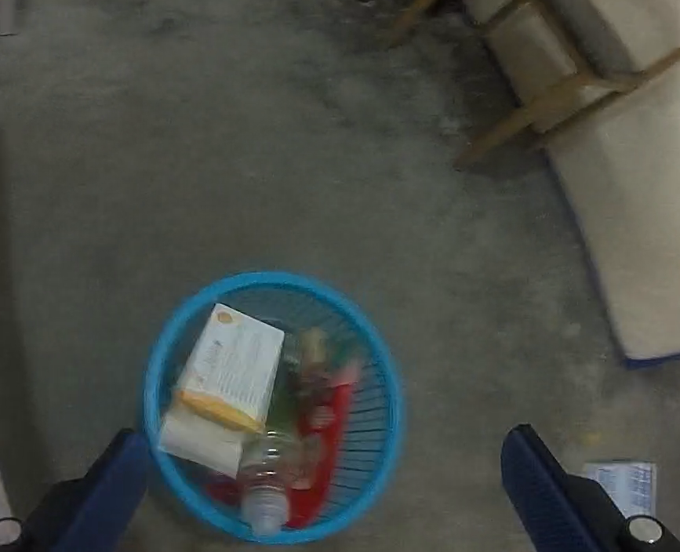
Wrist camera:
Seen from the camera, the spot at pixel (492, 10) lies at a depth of 127.9 cm.
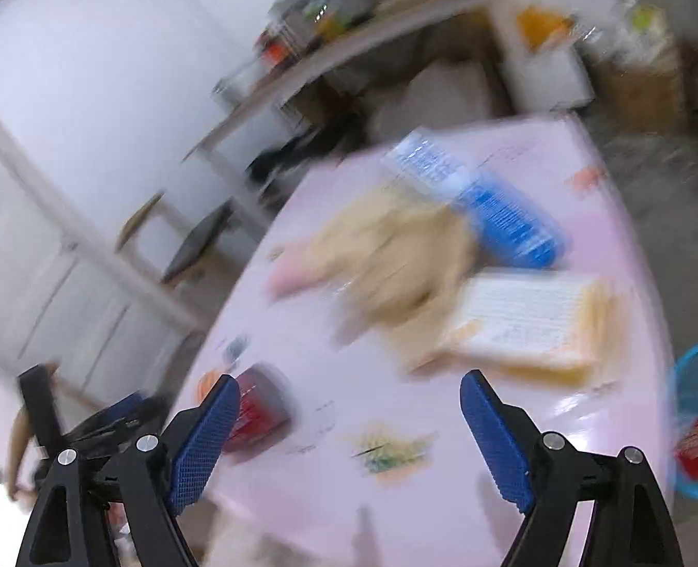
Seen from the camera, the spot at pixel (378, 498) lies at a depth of 20.5 cm.
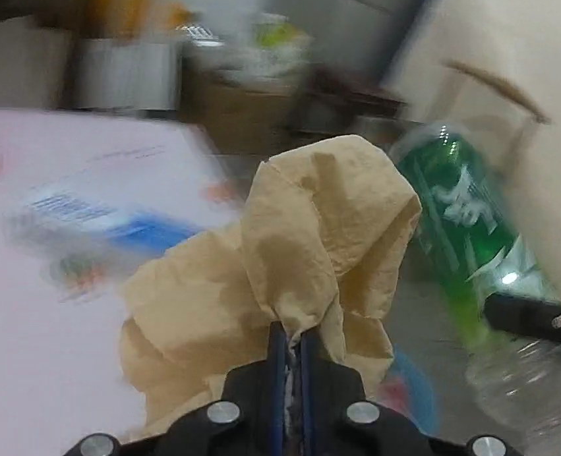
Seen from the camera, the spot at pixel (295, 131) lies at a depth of 171.2 cm.
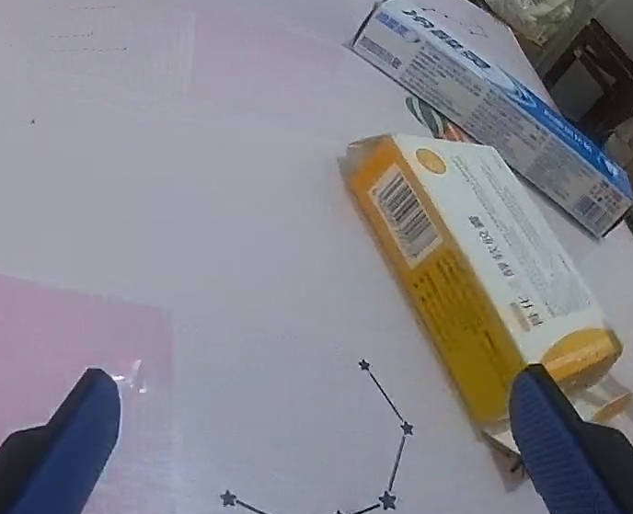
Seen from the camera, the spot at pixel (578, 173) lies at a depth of 31.8 cm.
